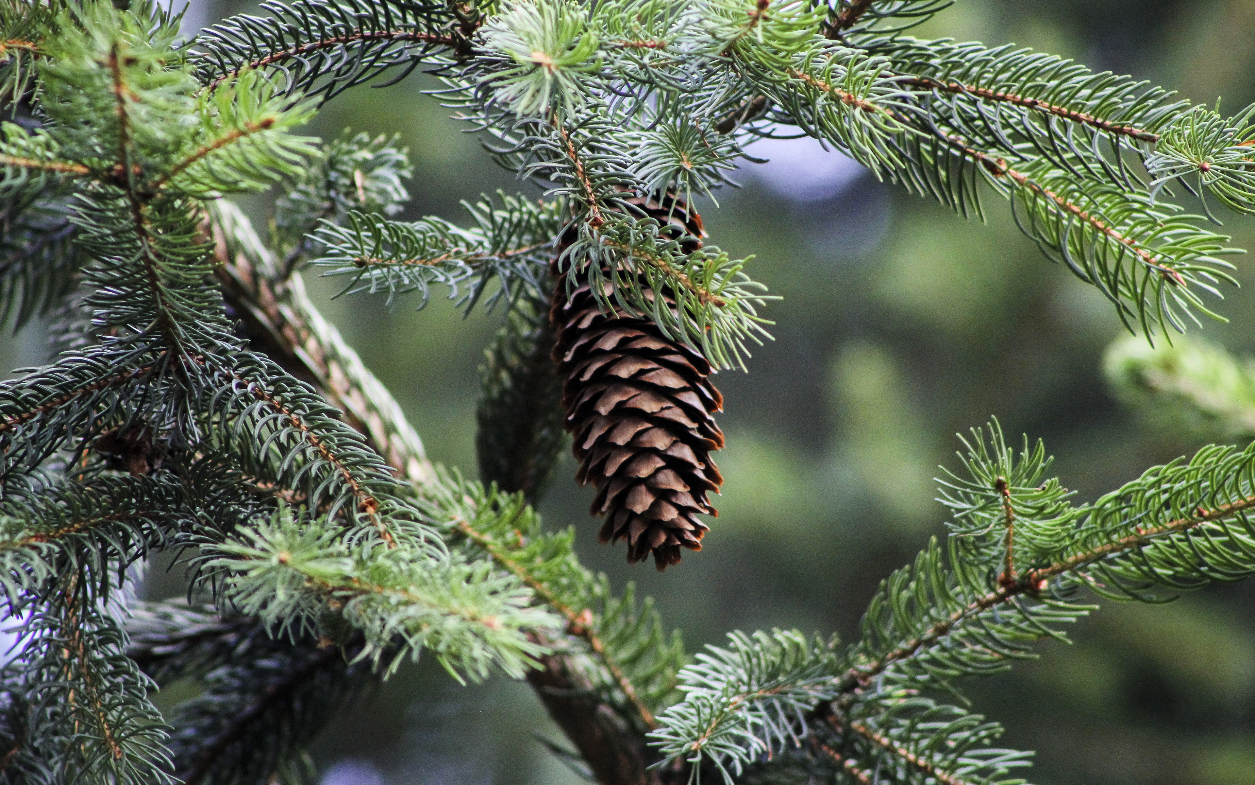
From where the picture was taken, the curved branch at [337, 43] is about 12.2 in away.
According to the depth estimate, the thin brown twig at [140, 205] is 9.8 in from the camera.
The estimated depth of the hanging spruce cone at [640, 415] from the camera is 11.8 in.
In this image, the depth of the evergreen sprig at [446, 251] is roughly 13.4 in.
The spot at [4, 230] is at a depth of 16.6 in.
